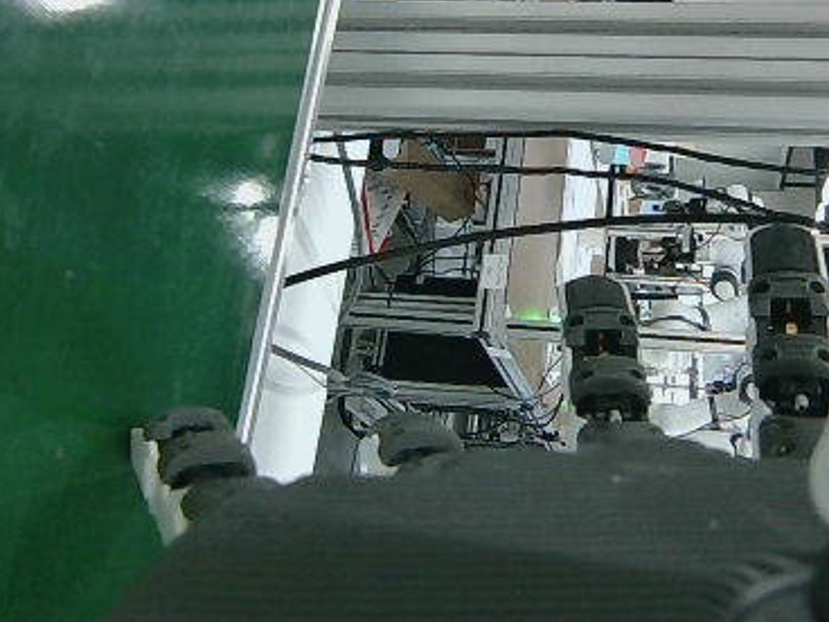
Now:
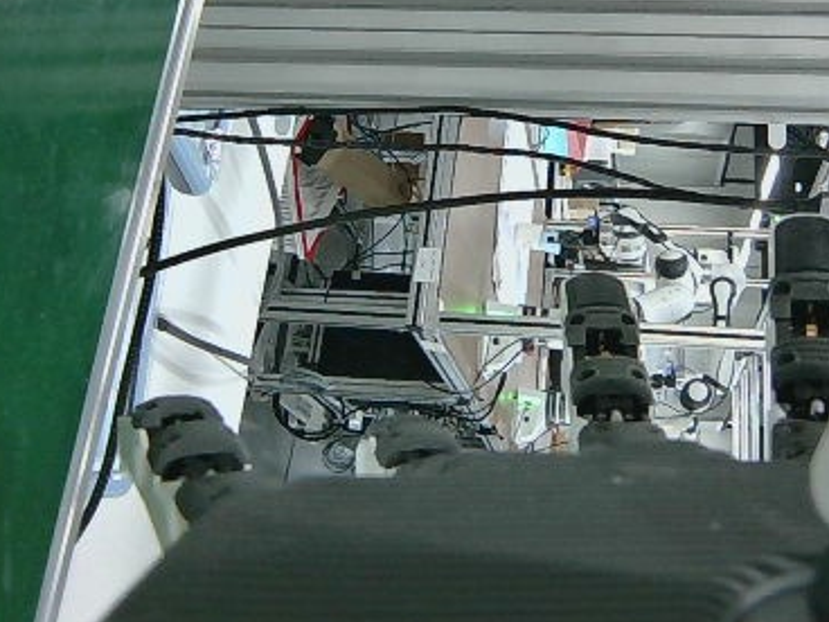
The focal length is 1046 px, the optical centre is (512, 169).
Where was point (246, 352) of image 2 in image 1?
[323, 359]
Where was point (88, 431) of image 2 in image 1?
hidden
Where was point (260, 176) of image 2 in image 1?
[342, 191]
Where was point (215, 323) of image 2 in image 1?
[298, 332]
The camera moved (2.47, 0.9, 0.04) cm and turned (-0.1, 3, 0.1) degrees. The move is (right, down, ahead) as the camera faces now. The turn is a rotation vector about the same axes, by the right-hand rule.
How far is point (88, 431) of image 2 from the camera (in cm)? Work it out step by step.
In image 1: hidden, so can't triangulate
Depth ≈ 29.1 cm
